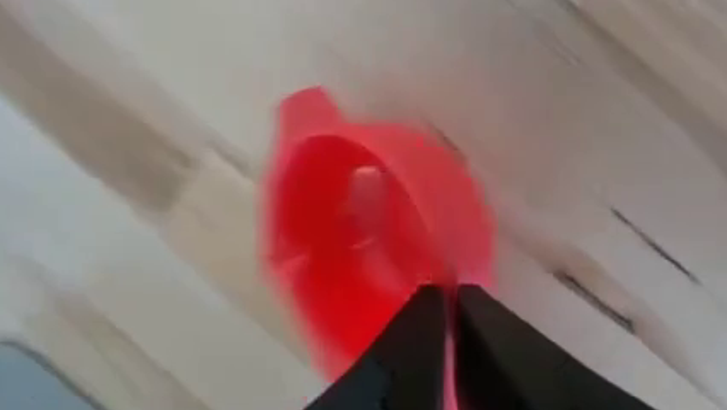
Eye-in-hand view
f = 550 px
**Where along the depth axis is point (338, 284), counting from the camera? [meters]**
0.146 m.

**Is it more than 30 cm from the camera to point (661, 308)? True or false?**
false

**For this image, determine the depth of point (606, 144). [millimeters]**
I'd say 135 mm.

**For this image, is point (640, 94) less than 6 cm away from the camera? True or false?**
false

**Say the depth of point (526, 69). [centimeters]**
About 13.7 cm.

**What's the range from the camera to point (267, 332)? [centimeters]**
Roughly 18.0 cm.

